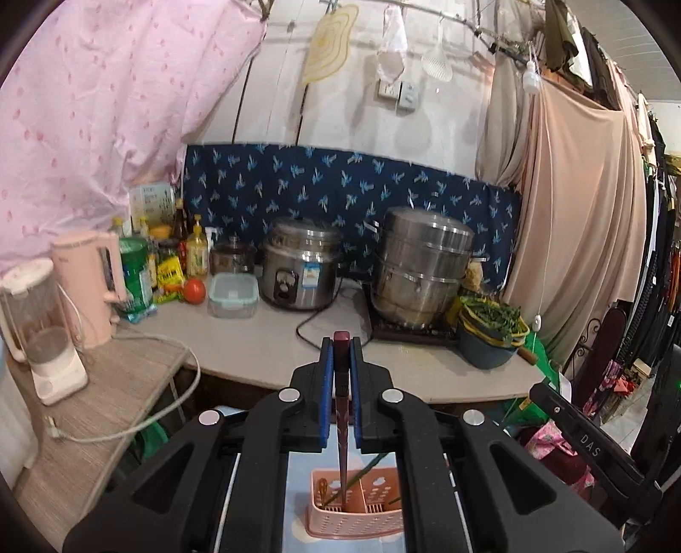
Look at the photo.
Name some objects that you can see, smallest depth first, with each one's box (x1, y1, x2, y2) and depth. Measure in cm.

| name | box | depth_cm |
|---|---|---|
| green can | [120, 237, 153, 314] | 50.0 |
| yellow bottle | [140, 216, 157, 289] | 63.1 |
| stainless steel steamer pot | [365, 207, 475, 329] | 65.6 |
| clear plastic container | [208, 273, 259, 318] | 68.8 |
| red tomato | [183, 279, 206, 305] | 70.1 |
| silver rice cooker | [259, 218, 342, 310] | 73.6 |
| yellow bottle | [186, 215, 208, 280] | 81.9 |

